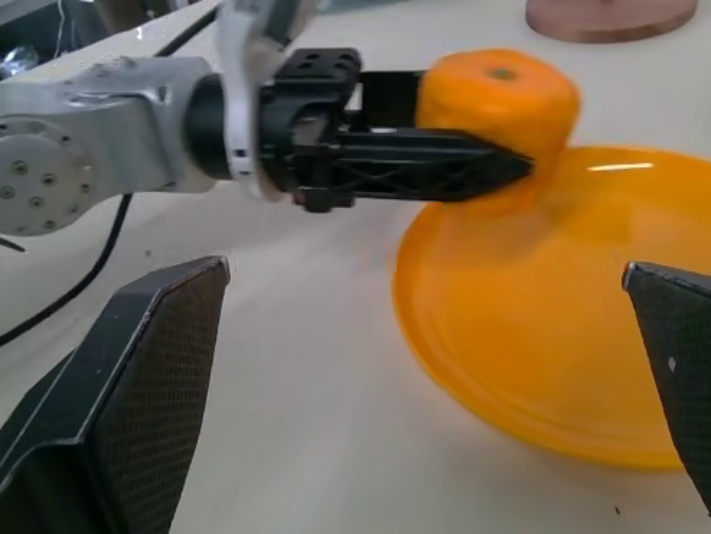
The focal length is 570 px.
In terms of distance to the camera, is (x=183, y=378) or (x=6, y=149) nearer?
(x=183, y=378)

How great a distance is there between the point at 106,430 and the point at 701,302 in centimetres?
8.0

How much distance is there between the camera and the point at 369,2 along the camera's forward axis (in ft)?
2.06

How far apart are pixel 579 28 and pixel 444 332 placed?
35.5 centimetres

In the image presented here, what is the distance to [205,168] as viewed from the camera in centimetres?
25.7

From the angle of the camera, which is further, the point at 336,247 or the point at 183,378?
the point at 336,247

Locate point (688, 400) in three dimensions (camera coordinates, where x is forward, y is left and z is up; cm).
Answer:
(8.5, -4.9, -2.0)

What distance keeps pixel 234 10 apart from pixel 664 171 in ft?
0.78

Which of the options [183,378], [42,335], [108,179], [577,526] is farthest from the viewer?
[42,335]

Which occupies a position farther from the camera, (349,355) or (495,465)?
(349,355)

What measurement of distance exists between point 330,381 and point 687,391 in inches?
7.51

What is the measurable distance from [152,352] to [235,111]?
0.18m

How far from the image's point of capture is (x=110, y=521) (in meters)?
0.06

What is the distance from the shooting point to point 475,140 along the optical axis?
0.749 ft

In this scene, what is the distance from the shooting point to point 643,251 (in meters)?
0.29

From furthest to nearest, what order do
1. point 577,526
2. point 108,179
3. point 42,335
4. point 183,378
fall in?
point 42,335 → point 108,179 → point 577,526 → point 183,378

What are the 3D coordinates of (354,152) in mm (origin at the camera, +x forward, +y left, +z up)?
(229, 1, 46)

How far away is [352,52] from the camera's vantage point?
26.9cm

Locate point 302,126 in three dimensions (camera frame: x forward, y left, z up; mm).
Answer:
(233, 22, 58)

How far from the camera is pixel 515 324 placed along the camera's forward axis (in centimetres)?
26.5

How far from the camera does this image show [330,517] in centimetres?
22.0

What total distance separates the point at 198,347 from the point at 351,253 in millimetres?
244

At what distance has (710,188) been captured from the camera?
0.29 metres
